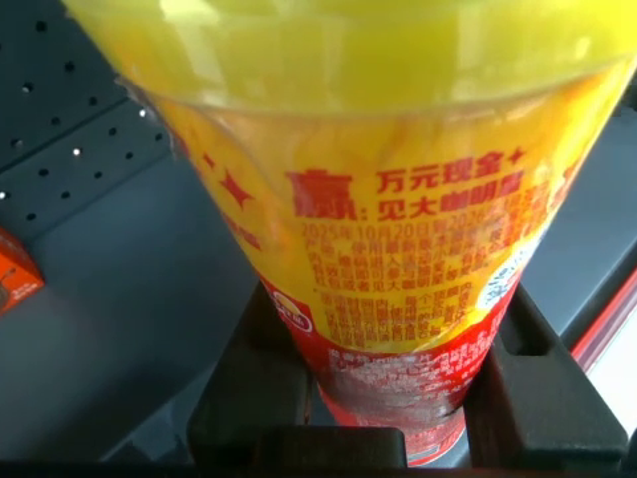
If I drew a straight line from point (568, 364) to point (425, 348), how long would it be in centimeters? 3.2 centimeters.
Give me the direct distance from point (151, 162) to point (24, 264). In centimeters, please. 10.8 centimeters.
Depth estimate for point (317, 81), please. In centimeters, please. 3.5 centimeters.
Which has the larger distance to the camera, point (381, 364) or point (24, 264)? Point (24, 264).
What's the distance to point (263, 308) from the camera position in centimeters? 9.4 centimeters.
What's the depth of point (151, 162) in this frame in centimeters? 33.0 centimeters.
